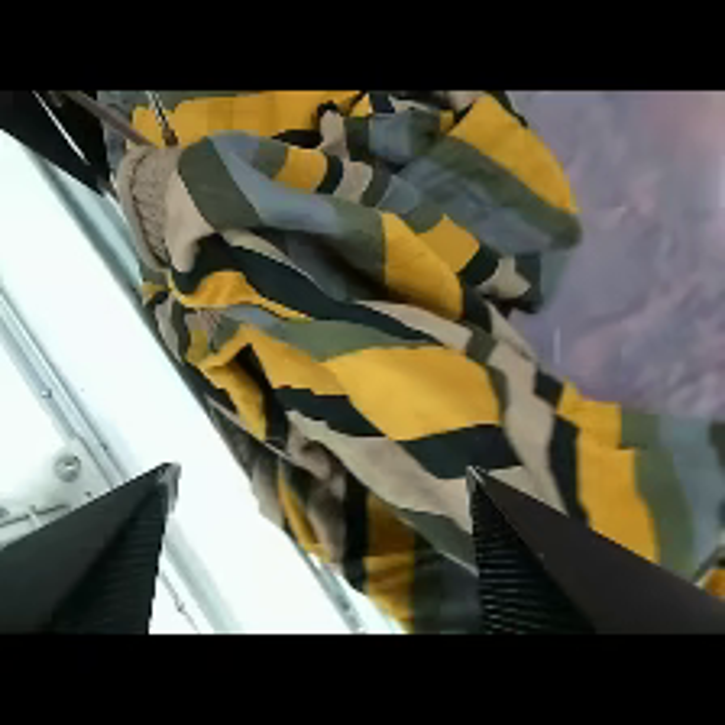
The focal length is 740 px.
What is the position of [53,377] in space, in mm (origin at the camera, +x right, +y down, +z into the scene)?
(-195, -19, 556)

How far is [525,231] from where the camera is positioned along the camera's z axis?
1.438ft

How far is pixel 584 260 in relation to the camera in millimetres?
441

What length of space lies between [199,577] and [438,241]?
28.9 cm

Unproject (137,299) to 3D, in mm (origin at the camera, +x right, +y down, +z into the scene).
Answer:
(-128, -75, 537)

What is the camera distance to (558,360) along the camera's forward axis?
44.7cm

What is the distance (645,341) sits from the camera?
43.4 centimetres

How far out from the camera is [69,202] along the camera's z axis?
1.808 ft

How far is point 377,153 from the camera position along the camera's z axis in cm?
43.7

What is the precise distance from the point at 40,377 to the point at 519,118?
379mm

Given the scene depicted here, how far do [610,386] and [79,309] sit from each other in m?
0.372

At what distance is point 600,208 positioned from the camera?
439 mm

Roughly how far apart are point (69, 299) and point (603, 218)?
0.373 meters

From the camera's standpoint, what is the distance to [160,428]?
1.757 ft

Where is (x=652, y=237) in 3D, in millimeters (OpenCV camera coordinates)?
(196, -96, 432)

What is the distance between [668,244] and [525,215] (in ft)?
0.269

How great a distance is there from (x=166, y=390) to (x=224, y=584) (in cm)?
14.4

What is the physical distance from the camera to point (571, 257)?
0.443 metres
